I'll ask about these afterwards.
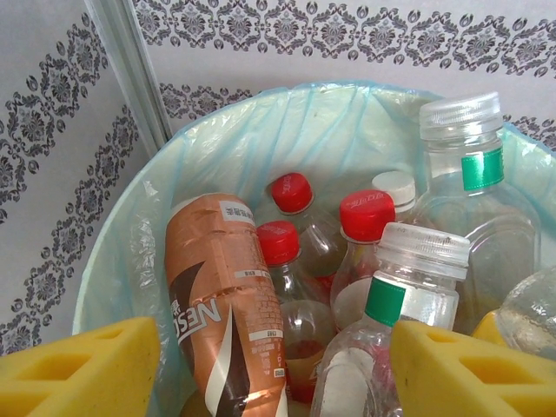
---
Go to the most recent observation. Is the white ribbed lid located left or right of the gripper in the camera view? Right.
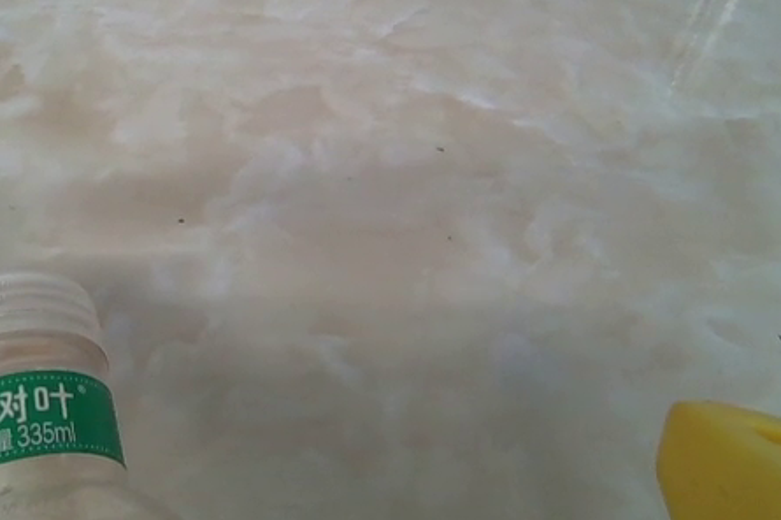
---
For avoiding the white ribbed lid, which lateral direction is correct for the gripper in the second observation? Right.
